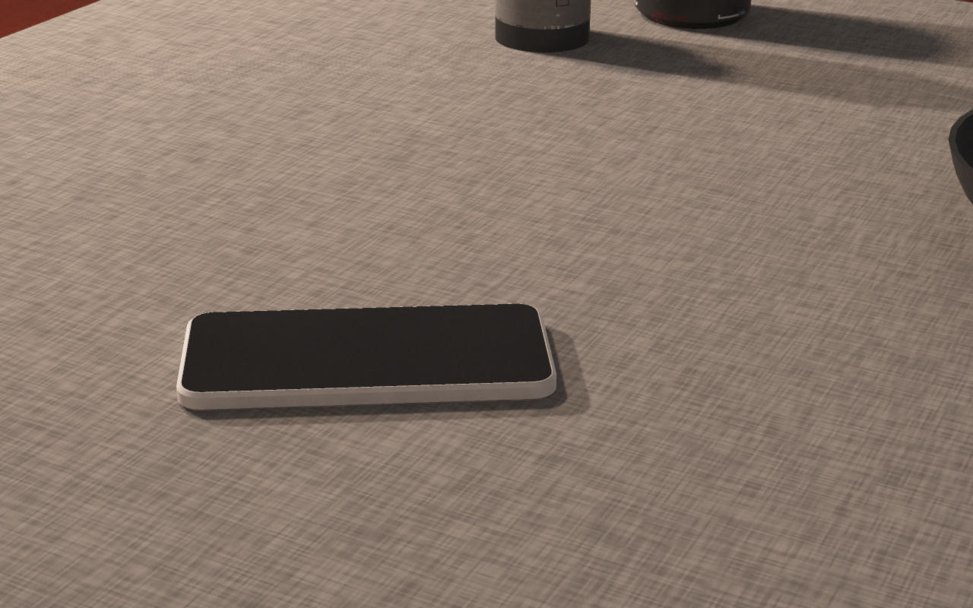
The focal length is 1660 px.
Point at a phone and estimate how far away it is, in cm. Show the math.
Location: (365, 357)
Endpoints: (181, 362), (550, 350)
Size in pixels = sqrt((550 - 181)^2 + (362 - 350)^2) = 369 px
Actual size: about 14.6 cm
Depth = focal length * actual size / size in pixels = 1660 * 14.6 / 369 = 65.7 cm
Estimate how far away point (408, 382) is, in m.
0.64
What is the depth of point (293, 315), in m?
0.69
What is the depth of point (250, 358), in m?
0.66
